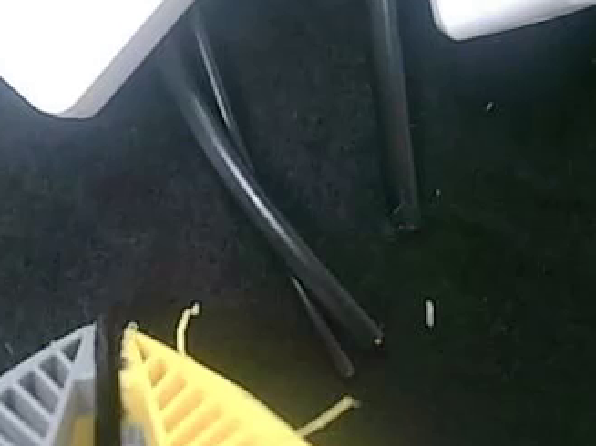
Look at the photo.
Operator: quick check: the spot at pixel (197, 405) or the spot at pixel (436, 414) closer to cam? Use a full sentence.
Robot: In the comparison between the spot at pixel (197, 405) and the spot at pixel (436, 414), the closer to the camera is the spot at pixel (197, 405).
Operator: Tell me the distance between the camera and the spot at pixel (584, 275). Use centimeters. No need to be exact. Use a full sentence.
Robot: From the viewpoint of this photo, the spot at pixel (584, 275) is 15 cm away.
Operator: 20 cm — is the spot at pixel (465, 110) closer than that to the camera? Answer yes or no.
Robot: Yes
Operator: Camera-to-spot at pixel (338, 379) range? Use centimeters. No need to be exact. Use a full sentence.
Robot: In this image, the depth of the spot at pixel (338, 379) is roughly 14 cm.
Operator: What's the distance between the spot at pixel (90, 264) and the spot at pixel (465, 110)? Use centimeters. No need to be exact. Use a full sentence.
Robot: As the crow flies, the spot at pixel (90, 264) to the spot at pixel (465, 110) is 7 cm.
